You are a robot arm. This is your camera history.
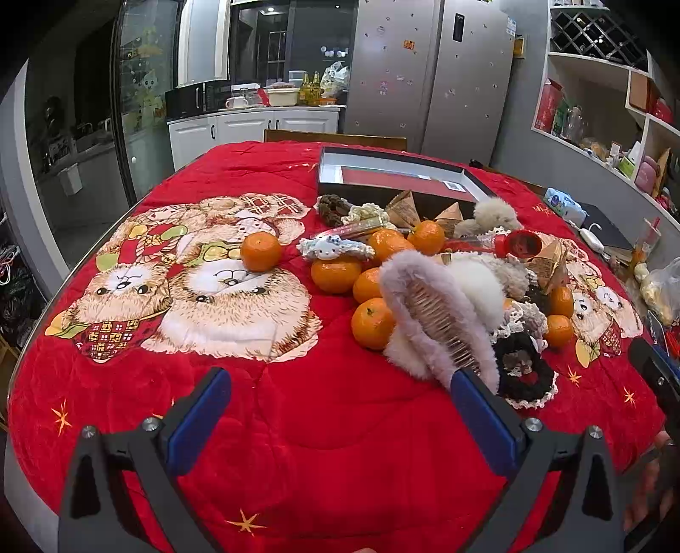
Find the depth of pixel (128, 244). Pixel (128, 244) is at a depth of 9.8 in.
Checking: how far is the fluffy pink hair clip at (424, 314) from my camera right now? From the lens, the fluffy pink hair clip at (424, 314) is about 6.0 in away.
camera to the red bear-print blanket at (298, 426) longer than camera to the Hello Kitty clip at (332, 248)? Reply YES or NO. NO
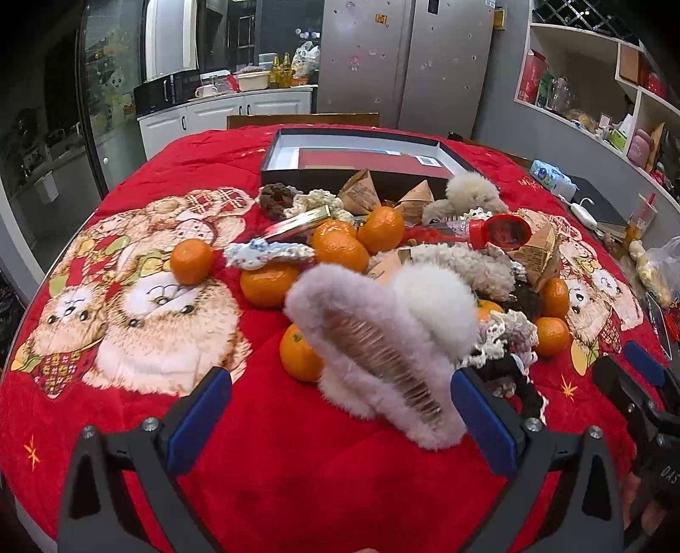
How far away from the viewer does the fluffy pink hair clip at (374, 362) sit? From where the picture was taken, the fluffy pink hair clip at (374, 362) is about 4.6 in away.
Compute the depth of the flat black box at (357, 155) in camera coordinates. By my estimate, the flat black box at (357, 155) is 15.3 in from the camera.
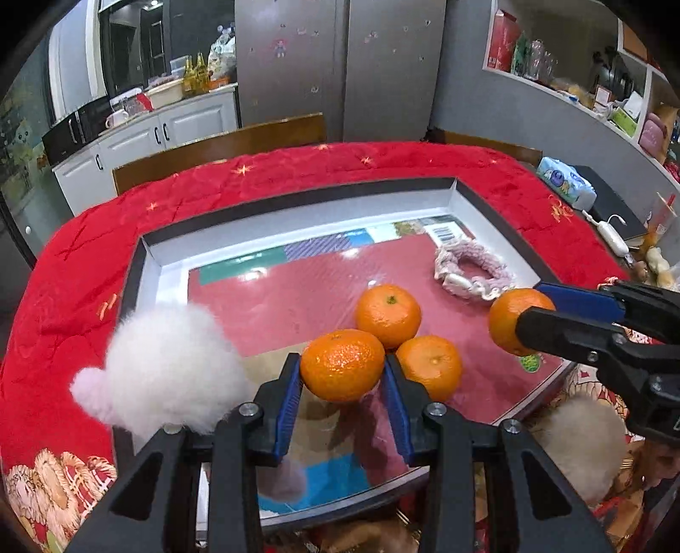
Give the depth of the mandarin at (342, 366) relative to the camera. From the viewpoint of this photo, the mandarin at (342, 366) is 3.9 in away.
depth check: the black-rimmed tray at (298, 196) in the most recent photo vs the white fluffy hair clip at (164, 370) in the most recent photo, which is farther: Of the pair the black-rimmed tray at (298, 196) in the most recent photo and the white fluffy hair clip at (164, 370) in the most recent photo, the one farther out is the black-rimmed tray.
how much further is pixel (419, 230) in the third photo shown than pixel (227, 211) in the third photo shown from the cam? The additional distance from the camera to pixel (419, 230) in the third photo shown, beyond pixel (227, 211) in the third photo shown, is 1.4 in.
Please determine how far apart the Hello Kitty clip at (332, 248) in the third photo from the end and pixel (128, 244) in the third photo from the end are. Going straight from the Hello Kitty clip at (332, 248) in the third photo from the end to pixel (128, 244) in the third photo from the end covers 10.7 in.
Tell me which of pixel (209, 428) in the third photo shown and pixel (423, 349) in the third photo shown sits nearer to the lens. From the camera's viewpoint, the closer of pixel (209, 428) in the third photo shown and pixel (423, 349) in the third photo shown is pixel (209, 428) in the third photo shown.
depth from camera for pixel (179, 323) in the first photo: The range from the camera to pixel (179, 323) in the first photo is 7.1 in.
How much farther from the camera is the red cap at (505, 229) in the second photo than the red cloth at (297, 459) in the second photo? Relative to the red cloth at (297, 459) in the second photo, the red cap at (505, 229) in the second photo is further back by 1.7 in.
